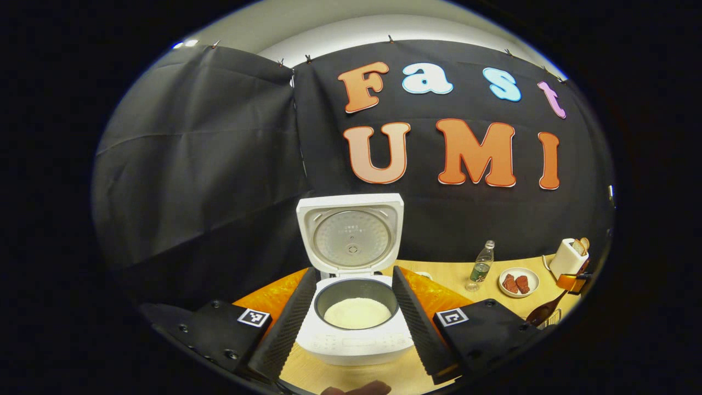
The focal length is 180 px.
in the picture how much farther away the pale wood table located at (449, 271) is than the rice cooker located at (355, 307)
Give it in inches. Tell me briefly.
It's 6.3 in deeper.
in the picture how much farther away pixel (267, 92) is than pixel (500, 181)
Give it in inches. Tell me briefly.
It's 8.9 in deeper.
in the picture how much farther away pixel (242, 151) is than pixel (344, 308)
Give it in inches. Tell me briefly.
It's 7.8 in deeper.
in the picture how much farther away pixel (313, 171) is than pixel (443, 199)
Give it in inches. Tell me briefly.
It's 13.7 in deeper.
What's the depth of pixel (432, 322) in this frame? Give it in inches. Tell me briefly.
It's roughly 2.5 in from the lens.
